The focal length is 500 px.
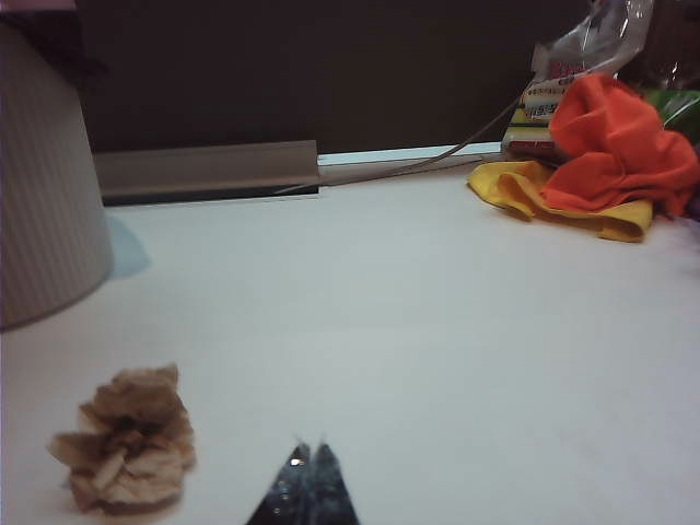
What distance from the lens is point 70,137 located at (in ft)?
1.429

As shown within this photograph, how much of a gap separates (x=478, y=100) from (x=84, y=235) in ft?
1.960

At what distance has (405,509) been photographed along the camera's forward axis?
261mm

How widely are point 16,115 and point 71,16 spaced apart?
98 millimetres

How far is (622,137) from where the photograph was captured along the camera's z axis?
1.878 ft

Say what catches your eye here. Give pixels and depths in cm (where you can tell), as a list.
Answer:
- printed plastic bag (569, 66): 66.6 cm
- yellow cloth (510, 188): 61.6 cm
- orange cloth (618, 153): 57.5 cm
- cable (470, 140)

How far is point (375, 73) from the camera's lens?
2.480 feet

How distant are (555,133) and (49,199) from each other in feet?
1.767

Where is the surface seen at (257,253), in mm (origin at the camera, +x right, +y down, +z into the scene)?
(-108, -8, 546)

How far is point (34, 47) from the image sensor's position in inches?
14.71

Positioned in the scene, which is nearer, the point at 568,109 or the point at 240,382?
the point at 240,382

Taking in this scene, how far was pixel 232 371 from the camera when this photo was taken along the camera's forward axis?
1.202ft

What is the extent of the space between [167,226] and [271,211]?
13.0cm

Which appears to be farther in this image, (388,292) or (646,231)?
(646,231)

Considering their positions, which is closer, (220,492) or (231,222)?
(220,492)

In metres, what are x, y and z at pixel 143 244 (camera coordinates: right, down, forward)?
(-0.246, -0.019, 0.579)

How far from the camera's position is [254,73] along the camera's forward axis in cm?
74.2

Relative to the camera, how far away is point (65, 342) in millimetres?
410
